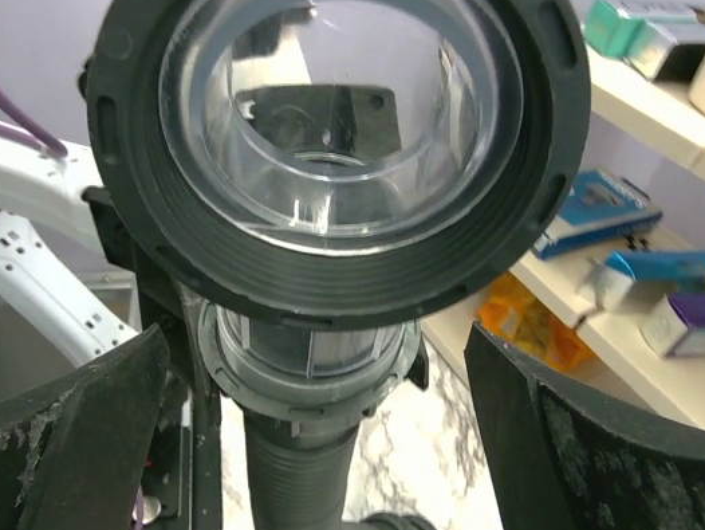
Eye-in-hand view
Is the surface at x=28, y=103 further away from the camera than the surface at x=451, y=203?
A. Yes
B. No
A
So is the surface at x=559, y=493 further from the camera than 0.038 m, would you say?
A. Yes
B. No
A
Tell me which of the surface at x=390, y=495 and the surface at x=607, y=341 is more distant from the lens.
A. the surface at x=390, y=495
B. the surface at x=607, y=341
A
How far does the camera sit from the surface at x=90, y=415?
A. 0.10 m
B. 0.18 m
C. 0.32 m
A
